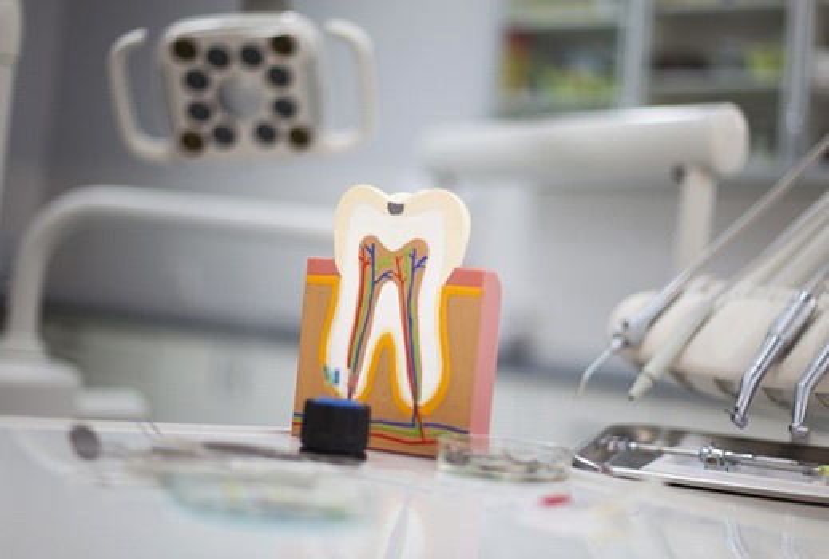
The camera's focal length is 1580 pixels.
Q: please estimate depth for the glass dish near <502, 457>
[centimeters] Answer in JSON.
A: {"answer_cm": 92.9}
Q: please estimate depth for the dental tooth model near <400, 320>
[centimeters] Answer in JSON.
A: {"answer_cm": 98.3}
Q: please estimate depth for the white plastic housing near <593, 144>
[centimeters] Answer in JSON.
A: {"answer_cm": 263.4}
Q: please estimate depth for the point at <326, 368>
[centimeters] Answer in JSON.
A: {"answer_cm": 100.1}
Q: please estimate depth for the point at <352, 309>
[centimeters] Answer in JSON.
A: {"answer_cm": 100.3}
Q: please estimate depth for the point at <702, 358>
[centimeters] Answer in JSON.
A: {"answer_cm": 104.5}
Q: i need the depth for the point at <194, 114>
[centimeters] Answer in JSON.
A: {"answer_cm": 181.7}
